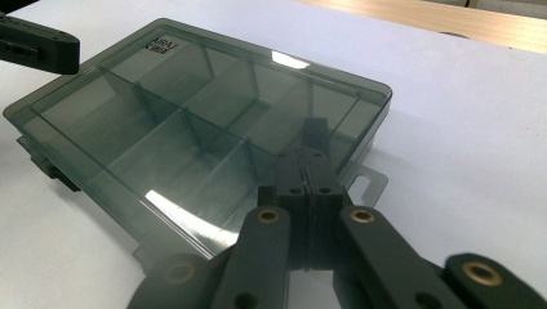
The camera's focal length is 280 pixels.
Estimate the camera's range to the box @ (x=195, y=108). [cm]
16.2 centimetres

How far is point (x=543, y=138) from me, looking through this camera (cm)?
17.1 centimetres

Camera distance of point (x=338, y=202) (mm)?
77 millimetres

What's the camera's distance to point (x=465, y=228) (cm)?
14.3 centimetres

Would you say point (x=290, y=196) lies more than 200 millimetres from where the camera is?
nope

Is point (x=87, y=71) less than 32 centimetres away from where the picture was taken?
yep

